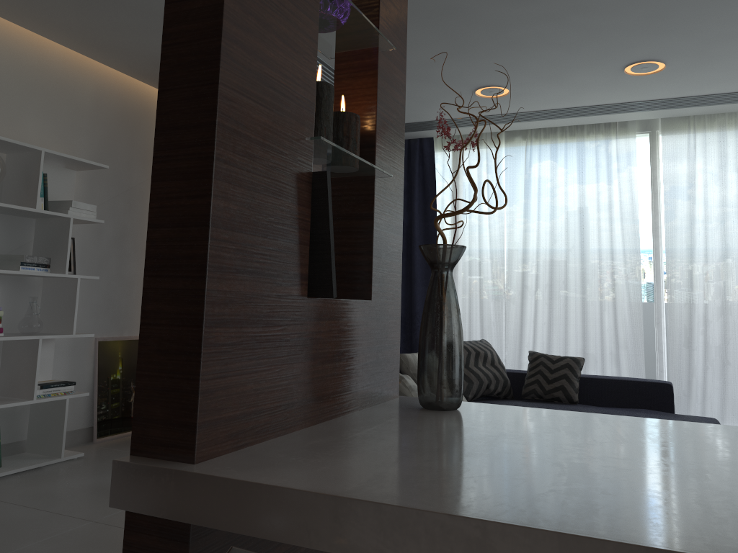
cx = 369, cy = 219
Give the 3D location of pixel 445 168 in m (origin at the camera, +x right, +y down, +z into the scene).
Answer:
(0.71, -0.48, 5.97)

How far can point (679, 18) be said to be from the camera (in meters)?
3.42

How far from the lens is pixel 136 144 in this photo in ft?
15.7

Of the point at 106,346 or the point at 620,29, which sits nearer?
the point at 620,29

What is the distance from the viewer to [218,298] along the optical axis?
866 millimetres

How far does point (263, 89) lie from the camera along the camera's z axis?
3.22 feet

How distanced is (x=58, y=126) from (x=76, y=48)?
20.3 inches

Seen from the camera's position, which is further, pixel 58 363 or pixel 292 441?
pixel 58 363

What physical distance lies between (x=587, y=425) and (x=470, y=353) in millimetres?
3561

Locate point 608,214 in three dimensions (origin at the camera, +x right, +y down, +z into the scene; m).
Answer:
(2.00, -0.04, 5.31)

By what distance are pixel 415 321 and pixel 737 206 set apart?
9.10 ft

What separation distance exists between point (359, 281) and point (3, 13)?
3316 millimetres

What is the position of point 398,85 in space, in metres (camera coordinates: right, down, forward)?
(0.07, -0.32, 1.52)

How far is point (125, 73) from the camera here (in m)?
4.52

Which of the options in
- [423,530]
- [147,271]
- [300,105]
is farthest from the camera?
[300,105]

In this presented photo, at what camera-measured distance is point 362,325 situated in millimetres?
1296

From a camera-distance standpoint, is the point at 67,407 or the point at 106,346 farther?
the point at 106,346

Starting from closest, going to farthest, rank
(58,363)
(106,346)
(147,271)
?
(147,271)
(58,363)
(106,346)

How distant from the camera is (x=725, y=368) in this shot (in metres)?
4.78

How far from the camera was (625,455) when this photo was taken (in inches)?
36.9

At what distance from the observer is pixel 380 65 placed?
1419mm

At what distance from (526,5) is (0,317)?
3.28m

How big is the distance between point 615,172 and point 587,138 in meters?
0.38
